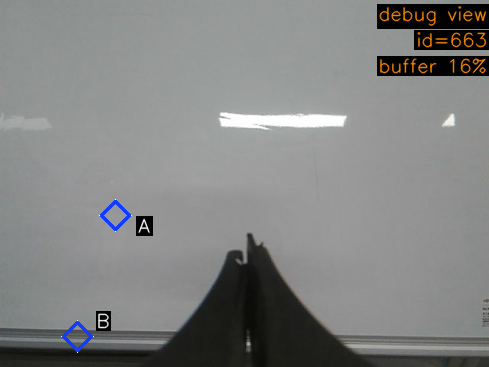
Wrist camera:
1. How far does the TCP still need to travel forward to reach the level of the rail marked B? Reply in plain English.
19.5cm from the fingertips.
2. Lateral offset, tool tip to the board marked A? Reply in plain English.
12.7cm to the left, more or less.
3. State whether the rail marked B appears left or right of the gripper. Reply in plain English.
Left.
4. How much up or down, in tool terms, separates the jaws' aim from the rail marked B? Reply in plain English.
Looks like 21.0cm down.
